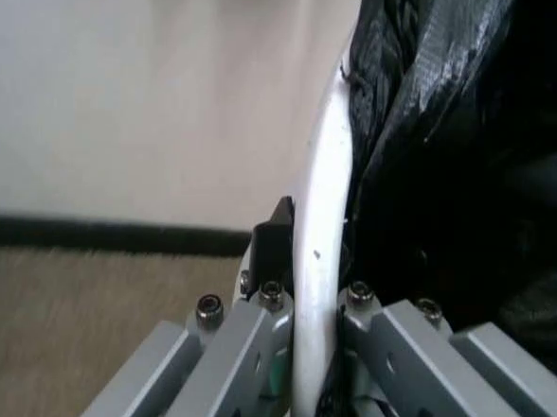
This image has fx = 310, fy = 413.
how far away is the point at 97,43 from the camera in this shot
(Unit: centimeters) 33.2 cm or so.
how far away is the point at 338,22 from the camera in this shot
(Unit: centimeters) 40.3 cm or so.
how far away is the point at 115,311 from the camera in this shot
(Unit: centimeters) 44.7 cm or so.
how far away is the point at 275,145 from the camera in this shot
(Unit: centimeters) 48.2 cm or so.
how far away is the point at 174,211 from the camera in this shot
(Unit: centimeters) 49.6 cm or so.
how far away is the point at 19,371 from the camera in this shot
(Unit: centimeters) 36.0 cm or so.
